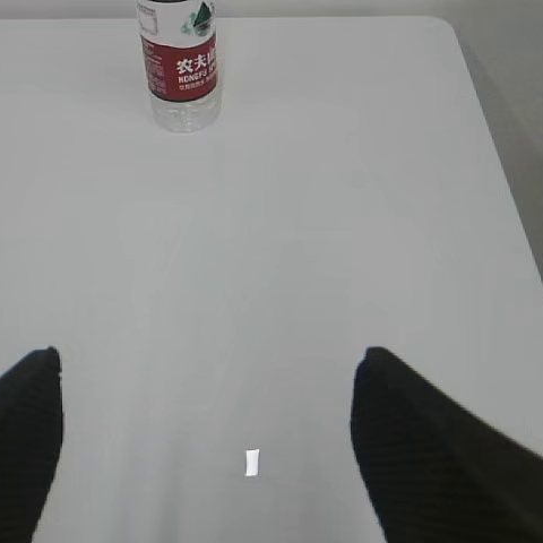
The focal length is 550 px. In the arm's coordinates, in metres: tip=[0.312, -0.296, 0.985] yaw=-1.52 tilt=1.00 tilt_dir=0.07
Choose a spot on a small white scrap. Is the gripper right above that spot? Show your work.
Small white scrap: at (251, 463)
Where the gripper would land: (215, 511)
Offset right in the image: about 0.021 m
Offset up in the image: about 0.025 m
Image right, in the arm's axes = (cos(yaw), sin(yaw)) = (cos(-1.52), sin(-1.52)) = (0.051, -0.999)
Image up, in the arm's axes = (-sin(yaw), cos(yaw)) = (0.999, 0.051)
Move = offset right * image right + offset up * image up = 0.021 * (0.051, -0.999) + 0.025 * (0.999, 0.051) = (0.026, -0.020) m
Goal = tip + move = (0.312, -0.296) + (0.026, -0.020) = (0.338, -0.316) m
Distance to move = sqrt(0.026^2 + (-0.020)^2) = 0.033 m
Lined up (within 0.02 m)? 0.033 >= 0.02, so no
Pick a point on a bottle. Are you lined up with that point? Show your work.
Bottle: at (180, 65)
Where the gripper would land: (215, 511)
Offset right in the image: about -0.019 m
Offset up in the image: about 0.325 m
Image right, in the arm's axes = (cos(yaw), sin(yaw)) = (cos(-1.52), sin(-1.52)) = (0.051, -0.999)
Image up, in the arm's axes = (-sin(yaw), cos(yaw)) = (0.999, 0.051)
Move = offset right * image right + offset up * image up = -0.019 * (0.051, -0.999) + 0.325 * (0.999, 0.051) = (0.324, 0.036) m
Goal = tip + move = (0.312, -0.296) + (0.324, 0.036) = (0.636, -0.260) m
Distance to move = sqrt(0.324^2 + 0.036^2) = 0.326 m
Lined up (within 0.02 m)? 0.326 >= 0.02, so no
